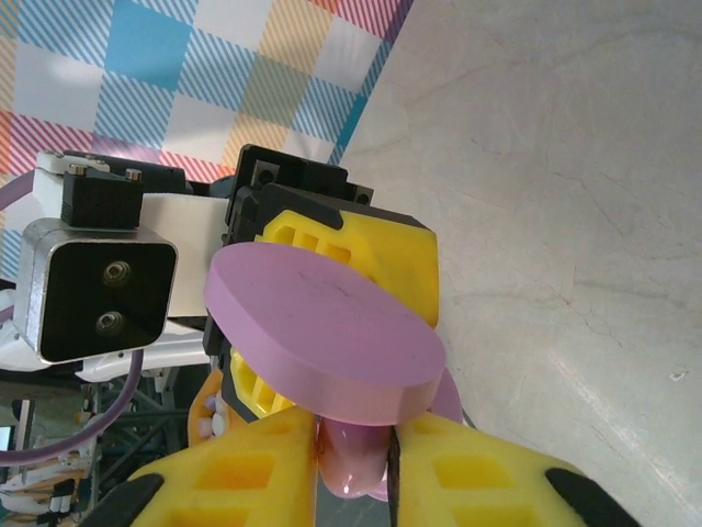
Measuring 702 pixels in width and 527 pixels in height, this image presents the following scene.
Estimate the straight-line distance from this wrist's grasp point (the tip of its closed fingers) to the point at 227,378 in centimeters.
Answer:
8.5

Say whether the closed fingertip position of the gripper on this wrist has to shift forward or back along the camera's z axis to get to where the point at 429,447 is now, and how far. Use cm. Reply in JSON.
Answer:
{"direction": "back", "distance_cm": 2.3}

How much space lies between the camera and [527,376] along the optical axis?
37.6cm

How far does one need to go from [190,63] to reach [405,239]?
1.840ft

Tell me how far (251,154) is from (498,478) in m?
0.141

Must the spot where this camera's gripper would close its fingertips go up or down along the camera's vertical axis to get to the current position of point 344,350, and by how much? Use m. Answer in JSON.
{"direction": "up", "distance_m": 0.020}

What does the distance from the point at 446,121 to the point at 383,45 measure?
0.241 metres

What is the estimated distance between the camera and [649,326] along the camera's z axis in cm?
30.2

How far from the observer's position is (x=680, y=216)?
0.295 meters

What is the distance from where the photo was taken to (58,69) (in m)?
0.520

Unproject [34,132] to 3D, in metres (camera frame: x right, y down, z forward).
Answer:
(-0.401, -0.171, 0.549)

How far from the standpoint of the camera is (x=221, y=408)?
32.81 inches

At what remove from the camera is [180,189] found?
23.2cm

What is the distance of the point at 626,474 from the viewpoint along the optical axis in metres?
0.302

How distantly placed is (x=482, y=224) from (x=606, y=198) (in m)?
0.120

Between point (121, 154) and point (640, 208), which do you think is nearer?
point (640, 208)

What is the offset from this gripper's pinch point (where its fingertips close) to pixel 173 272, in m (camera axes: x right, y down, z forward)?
(-0.062, -0.032, 0.059)

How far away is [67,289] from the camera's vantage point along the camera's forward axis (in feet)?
0.417

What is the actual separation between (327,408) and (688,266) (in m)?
0.321

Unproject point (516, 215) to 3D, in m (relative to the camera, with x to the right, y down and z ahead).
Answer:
(0.160, -0.046, 0.404)

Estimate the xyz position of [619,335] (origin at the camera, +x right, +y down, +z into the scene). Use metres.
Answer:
(0.204, 0.052, 0.318)

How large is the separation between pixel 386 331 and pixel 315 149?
67.0 centimetres

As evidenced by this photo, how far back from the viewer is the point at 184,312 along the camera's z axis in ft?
0.601

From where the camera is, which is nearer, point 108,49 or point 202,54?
point 108,49

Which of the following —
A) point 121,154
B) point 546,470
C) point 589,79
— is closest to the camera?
point 546,470

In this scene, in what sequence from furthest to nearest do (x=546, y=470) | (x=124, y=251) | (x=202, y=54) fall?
(x=202, y=54) → (x=124, y=251) → (x=546, y=470)

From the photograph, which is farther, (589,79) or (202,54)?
(202,54)
